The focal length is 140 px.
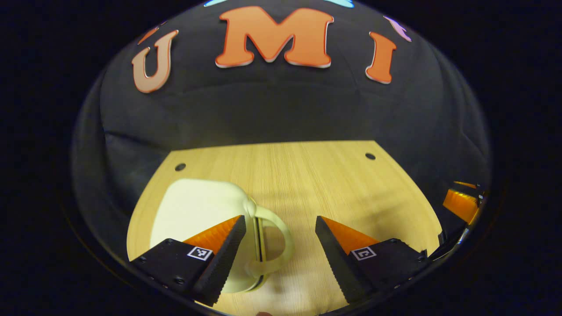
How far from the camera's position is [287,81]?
0.382 metres

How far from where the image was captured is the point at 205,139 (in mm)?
510

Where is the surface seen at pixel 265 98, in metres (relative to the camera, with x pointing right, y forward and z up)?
(-0.051, 0.421, 0.228)

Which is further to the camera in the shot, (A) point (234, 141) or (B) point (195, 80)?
(A) point (234, 141)

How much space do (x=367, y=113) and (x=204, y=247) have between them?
693mm

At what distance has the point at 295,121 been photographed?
513mm

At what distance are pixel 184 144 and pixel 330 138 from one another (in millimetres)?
652

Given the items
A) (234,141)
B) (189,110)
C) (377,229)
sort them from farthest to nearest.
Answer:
(234,141) > (189,110) > (377,229)

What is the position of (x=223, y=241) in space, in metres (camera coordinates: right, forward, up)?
(-0.041, 0.078, -0.068)

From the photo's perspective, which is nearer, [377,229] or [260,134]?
[377,229]

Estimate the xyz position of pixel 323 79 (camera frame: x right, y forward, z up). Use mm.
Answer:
(145, 381, 307)

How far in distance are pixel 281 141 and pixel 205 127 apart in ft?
1.037

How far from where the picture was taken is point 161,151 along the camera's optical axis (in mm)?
509

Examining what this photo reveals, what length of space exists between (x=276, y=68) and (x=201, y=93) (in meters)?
0.263

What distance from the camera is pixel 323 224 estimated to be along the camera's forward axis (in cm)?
11.2

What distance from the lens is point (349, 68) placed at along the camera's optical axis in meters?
0.342

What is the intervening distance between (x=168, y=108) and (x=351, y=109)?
72.6 centimetres

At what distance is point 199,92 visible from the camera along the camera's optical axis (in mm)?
352

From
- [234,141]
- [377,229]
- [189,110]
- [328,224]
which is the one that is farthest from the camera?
[234,141]

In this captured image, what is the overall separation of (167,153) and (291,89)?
0.657m

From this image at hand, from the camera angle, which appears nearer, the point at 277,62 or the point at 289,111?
the point at 277,62

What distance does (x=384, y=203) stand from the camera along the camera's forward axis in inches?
12.57

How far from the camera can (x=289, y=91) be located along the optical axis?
0.406m
